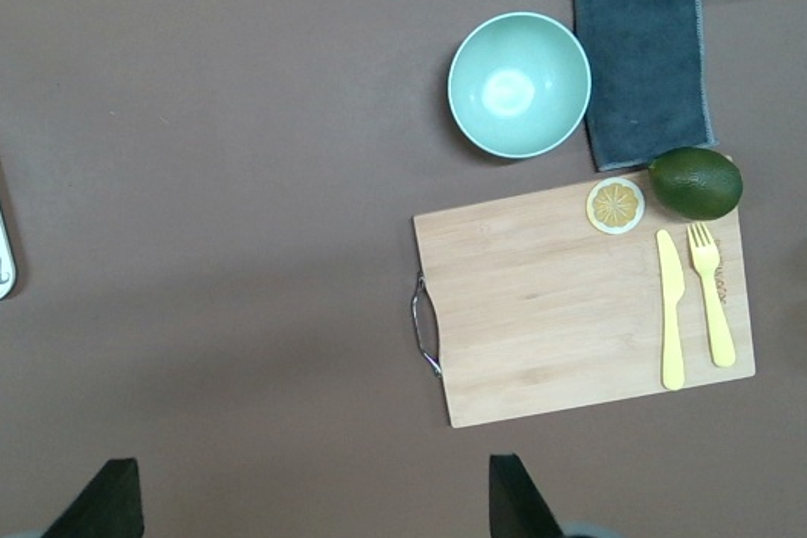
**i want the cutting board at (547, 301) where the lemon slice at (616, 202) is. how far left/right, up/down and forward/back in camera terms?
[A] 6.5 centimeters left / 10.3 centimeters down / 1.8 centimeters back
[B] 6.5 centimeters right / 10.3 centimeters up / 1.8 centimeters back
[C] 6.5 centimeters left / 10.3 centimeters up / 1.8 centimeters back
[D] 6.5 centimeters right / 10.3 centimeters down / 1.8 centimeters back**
[B]

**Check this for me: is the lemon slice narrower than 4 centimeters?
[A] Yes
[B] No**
[B]

